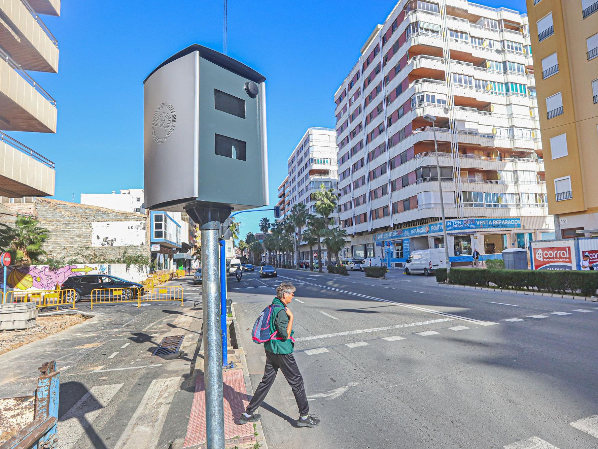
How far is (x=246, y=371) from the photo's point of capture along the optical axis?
21.2 feet

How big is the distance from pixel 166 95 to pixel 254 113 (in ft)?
2.08

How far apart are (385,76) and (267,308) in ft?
163

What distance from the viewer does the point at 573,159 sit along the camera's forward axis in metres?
27.6

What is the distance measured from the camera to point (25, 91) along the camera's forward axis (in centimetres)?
1465

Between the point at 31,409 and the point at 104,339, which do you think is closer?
the point at 31,409

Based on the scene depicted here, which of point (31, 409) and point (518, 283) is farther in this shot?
point (518, 283)

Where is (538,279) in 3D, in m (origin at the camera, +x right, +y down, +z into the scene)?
(11.26, 2.56, 15.83)

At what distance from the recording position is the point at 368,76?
52.9 metres

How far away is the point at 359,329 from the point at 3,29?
18.4 m

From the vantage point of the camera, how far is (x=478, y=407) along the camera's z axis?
4.44m

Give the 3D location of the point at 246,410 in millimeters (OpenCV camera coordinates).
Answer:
(-655, 2340, 4344)

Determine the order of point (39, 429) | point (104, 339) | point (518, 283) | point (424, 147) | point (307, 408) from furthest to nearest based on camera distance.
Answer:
point (424, 147) → point (518, 283) → point (104, 339) → point (307, 408) → point (39, 429)

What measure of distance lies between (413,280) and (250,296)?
14.2 metres

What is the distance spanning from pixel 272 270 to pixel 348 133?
32587 millimetres

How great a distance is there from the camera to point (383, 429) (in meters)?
4.07

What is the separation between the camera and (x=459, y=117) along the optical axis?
4134 centimetres

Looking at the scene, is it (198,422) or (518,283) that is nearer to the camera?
(198,422)

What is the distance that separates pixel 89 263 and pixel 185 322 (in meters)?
21.3

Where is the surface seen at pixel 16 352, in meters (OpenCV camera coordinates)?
(-7.32, 3.31, 9.06)

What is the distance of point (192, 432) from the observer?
4.08 metres

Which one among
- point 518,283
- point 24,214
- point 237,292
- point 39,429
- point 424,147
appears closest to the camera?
point 39,429

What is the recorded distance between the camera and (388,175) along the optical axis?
1847 inches
